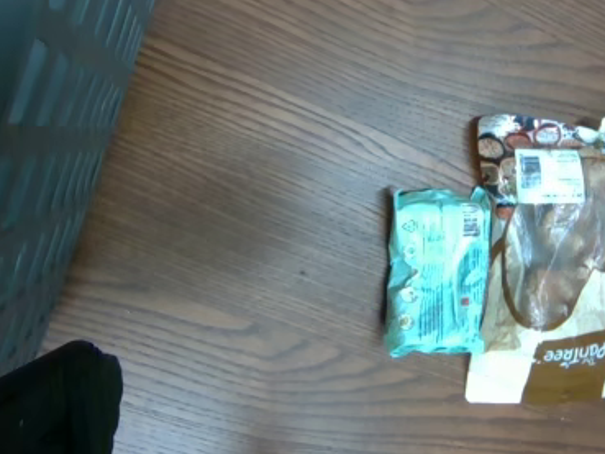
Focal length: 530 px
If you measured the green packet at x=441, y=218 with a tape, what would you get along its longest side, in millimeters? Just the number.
115
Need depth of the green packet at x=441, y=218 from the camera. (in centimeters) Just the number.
38.1
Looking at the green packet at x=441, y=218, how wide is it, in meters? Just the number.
0.069
